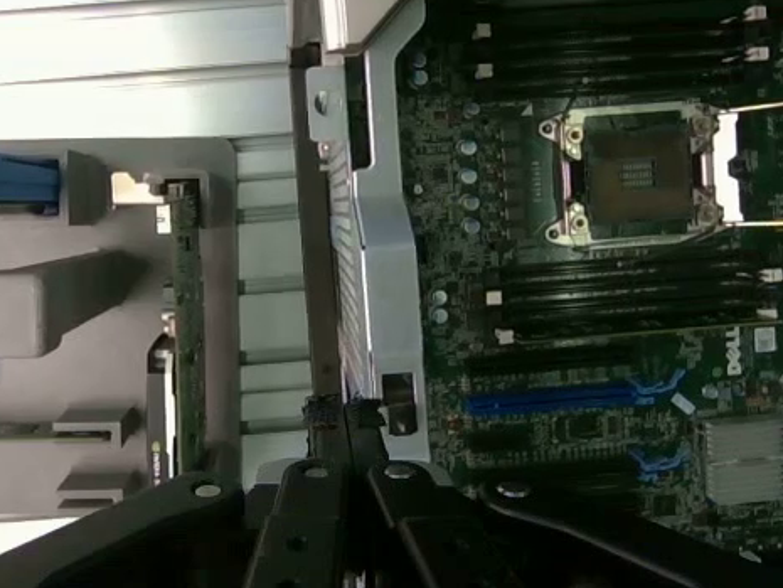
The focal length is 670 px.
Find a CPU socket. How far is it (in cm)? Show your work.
Position in the image: (635, 164)
Endpoints: (557, 180), (710, 171)
Size in the image = √((710 - 557)² + (180 - 171)²) = 153 px
Real size ≈ 8.2 cm
Depth = focal length · real size / size in the image = 670 · 8.2 / 153 = 35.9 cm
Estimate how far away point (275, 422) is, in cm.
37.6
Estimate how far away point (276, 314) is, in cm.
37.3
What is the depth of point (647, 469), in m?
0.348
